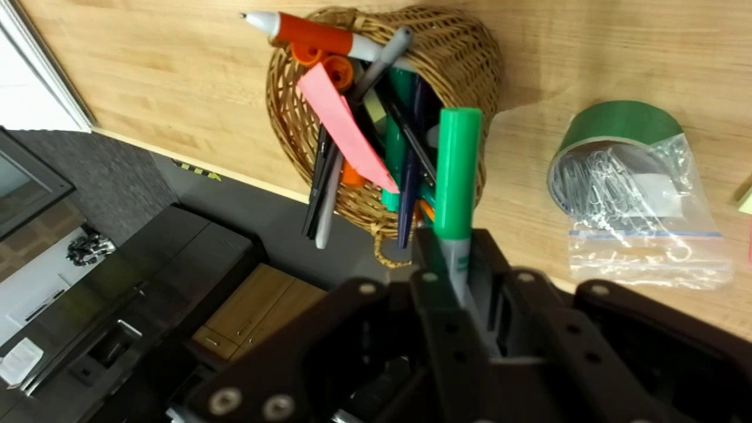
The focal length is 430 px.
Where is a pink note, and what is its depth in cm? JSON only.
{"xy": [317, 89], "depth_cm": 26.2}
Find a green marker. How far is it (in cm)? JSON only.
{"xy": [460, 122], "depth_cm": 14.5}
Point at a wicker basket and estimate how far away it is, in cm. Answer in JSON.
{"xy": [453, 54], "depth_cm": 26.6}
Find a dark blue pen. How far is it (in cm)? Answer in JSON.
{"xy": [411, 168], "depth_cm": 27.8}
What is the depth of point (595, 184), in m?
0.308
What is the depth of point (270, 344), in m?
0.096
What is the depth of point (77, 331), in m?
2.607
